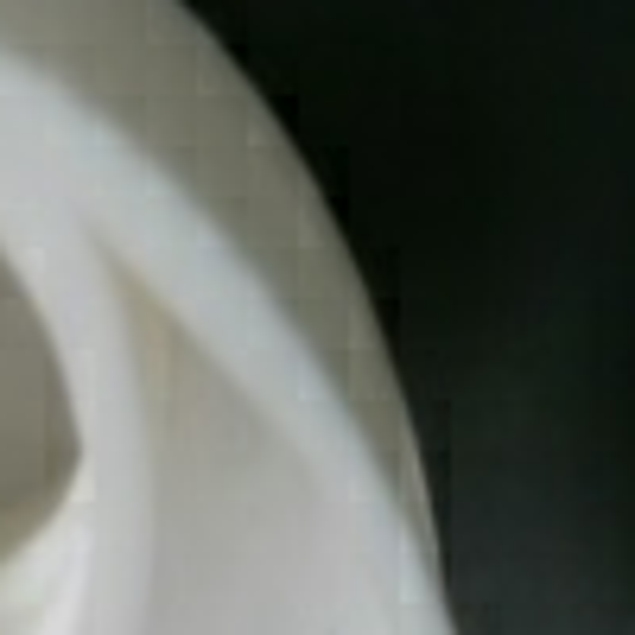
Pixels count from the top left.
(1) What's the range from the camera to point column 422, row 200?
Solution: 8.9 centimetres
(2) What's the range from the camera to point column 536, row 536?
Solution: 9.6 centimetres
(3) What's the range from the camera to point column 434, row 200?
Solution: 8.9 centimetres
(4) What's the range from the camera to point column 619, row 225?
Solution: 9.0 centimetres
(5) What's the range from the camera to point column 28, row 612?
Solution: 7.7 centimetres
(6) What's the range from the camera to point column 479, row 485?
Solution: 9.5 centimetres
